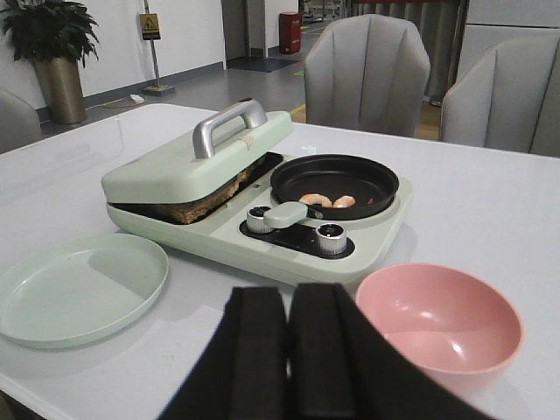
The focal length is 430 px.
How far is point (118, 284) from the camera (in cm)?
48.9
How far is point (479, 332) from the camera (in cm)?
39.1
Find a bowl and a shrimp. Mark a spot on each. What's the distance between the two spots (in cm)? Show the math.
Bowl: pixel (450, 323), depth ≈ 41.0 cm
Shrimp: pixel (313, 199), depth ≈ 53.7 cm
Offset across the image ≈ 16.6 cm
Depth offset = 53.7 − 41.0 = 12.7 cm
Total distance = √(offset across the image² + depth offset²) = √(16.6² + 12.7²) = 20.9 cm
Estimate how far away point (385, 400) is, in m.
0.068
